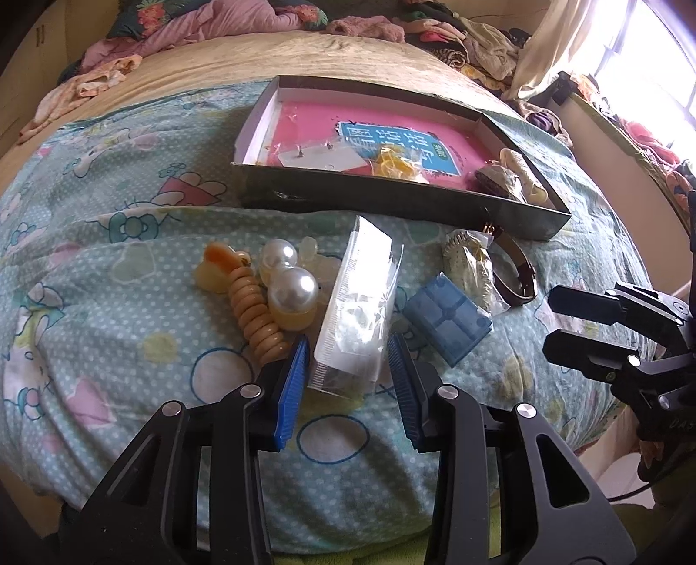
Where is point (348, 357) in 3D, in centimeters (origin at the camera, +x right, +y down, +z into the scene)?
(0.0, 3.5, 11.5)

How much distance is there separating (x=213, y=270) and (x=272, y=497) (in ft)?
0.395

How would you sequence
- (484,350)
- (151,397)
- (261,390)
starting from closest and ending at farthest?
(261,390), (151,397), (484,350)

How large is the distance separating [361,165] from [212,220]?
0.121m

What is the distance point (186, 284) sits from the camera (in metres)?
0.134

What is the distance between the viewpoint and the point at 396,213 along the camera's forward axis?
177mm

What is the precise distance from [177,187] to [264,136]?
0.098 meters

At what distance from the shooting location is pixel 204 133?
216 millimetres

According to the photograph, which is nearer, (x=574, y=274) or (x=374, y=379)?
(x=374, y=379)

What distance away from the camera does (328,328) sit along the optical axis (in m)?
0.114

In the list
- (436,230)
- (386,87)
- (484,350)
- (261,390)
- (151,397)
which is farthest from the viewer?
(386,87)

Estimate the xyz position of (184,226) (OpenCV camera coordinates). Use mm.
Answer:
(-103, -33, 145)

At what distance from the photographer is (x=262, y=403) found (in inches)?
2.89

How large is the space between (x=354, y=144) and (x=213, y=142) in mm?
137

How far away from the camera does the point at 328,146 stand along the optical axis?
7.95 inches

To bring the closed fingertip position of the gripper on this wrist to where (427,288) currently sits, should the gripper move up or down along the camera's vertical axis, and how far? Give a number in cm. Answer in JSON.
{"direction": "up", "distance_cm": 2.9}

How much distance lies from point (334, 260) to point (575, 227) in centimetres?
32.4

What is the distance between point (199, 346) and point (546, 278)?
0.275 meters

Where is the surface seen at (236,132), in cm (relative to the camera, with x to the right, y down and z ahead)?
(-11.3, -14.8, 22.7)

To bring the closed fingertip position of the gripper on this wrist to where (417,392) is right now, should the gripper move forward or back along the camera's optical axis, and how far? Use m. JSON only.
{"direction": "back", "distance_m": 0.052}

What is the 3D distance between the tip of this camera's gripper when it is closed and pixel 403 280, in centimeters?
5.8

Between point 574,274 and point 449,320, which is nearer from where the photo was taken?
point 449,320

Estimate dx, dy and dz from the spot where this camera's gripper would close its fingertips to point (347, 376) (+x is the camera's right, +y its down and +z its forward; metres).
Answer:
(0.000, 0.009, -0.016)

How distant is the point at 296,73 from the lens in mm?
384

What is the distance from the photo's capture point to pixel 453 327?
127 millimetres

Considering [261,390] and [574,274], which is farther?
[574,274]

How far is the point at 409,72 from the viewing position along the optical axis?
548 mm
